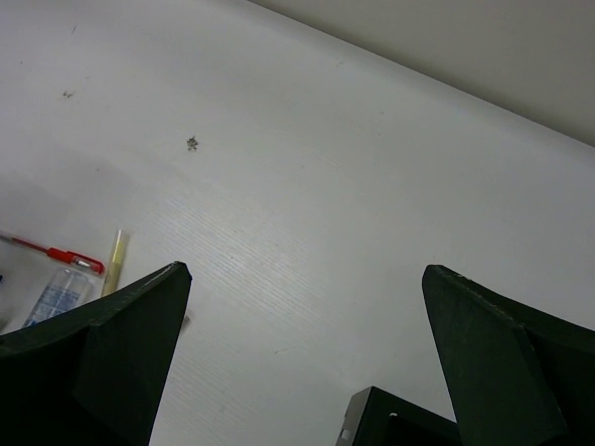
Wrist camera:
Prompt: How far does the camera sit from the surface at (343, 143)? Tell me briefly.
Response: 48.5 cm or so.

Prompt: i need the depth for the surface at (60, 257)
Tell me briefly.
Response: 42.0 cm from the camera.

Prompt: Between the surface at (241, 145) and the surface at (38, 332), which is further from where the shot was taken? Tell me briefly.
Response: Farther: the surface at (241, 145)

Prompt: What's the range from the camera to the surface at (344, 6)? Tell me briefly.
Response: About 52.3 cm.

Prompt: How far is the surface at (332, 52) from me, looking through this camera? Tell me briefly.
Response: Roughly 55.2 cm from the viewpoint.

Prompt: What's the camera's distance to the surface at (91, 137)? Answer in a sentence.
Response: I'd say 49.8 cm.

